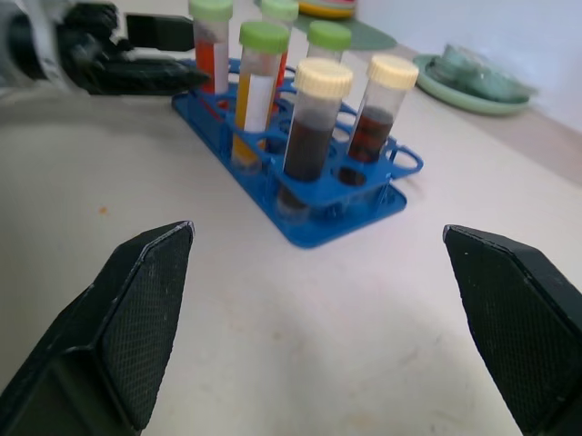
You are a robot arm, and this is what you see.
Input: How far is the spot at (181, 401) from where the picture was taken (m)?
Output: 0.167 meters or so.
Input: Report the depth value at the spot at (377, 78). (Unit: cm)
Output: Estimated at 24.6 centimeters.
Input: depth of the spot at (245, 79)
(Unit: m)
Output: Approximately 0.264 meters.
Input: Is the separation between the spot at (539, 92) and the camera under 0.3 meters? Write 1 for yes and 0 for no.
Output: 0
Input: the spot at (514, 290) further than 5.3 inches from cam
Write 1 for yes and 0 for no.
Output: 0
